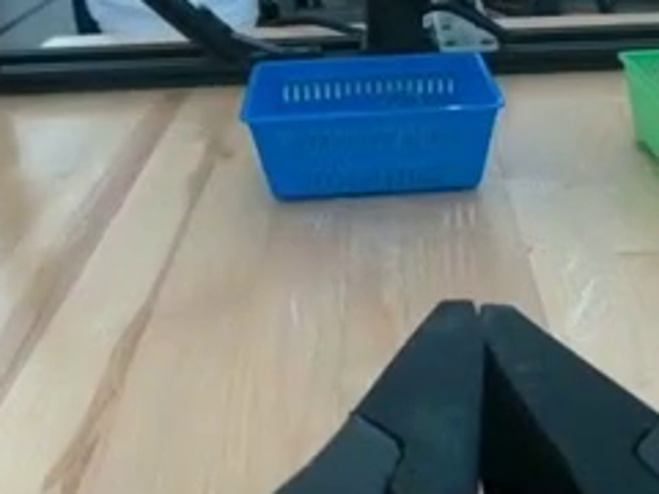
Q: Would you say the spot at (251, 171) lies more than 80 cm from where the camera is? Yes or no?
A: no
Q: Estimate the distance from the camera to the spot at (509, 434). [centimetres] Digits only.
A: 8.5
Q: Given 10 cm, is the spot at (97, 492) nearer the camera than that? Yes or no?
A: no
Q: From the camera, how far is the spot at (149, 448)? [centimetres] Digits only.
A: 35.3
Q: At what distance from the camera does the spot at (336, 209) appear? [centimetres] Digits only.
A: 52.7
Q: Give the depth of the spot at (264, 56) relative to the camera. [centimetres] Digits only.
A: 72.7
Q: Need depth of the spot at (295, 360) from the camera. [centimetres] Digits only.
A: 39.6
